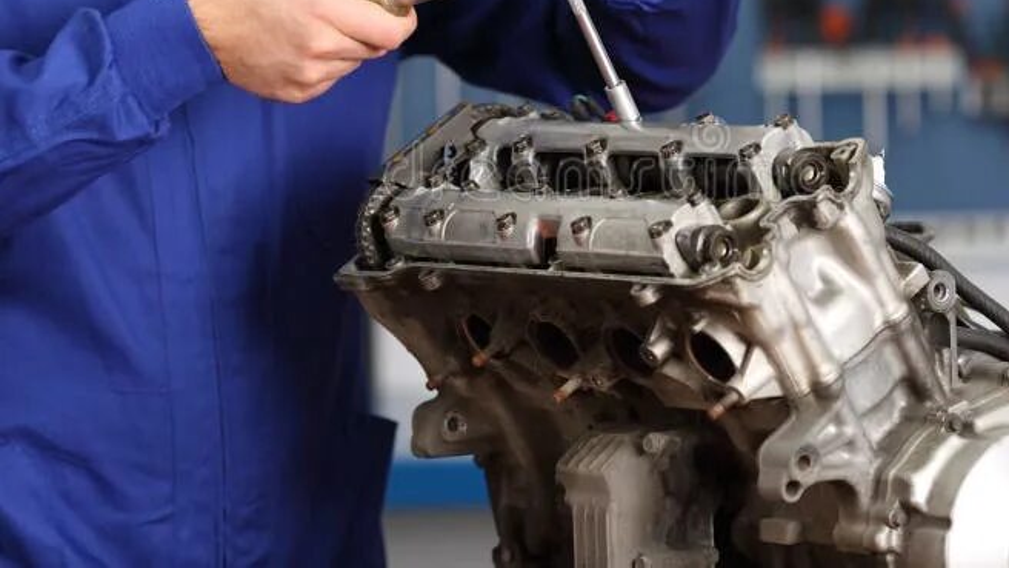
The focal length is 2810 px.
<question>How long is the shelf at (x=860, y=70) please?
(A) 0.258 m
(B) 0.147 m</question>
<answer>A</answer>
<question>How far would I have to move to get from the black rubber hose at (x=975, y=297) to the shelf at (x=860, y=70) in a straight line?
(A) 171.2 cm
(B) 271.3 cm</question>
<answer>A</answer>
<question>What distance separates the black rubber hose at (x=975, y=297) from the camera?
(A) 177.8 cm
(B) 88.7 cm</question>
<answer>A</answer>
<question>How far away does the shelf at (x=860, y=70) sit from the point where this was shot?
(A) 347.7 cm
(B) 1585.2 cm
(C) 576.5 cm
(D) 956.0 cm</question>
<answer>A</answer>
